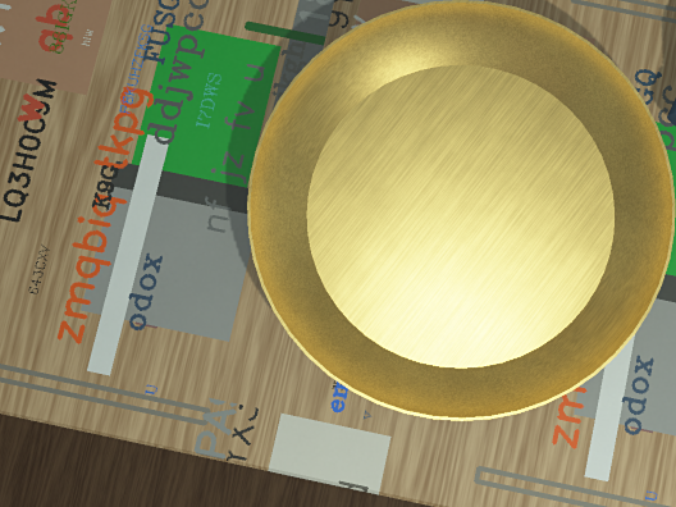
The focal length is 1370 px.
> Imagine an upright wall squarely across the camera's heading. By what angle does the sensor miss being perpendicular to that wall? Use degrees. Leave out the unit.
10
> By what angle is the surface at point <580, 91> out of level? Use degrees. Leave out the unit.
39
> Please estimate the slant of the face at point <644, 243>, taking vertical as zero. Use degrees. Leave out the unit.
47
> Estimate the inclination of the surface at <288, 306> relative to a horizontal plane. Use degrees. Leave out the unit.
49
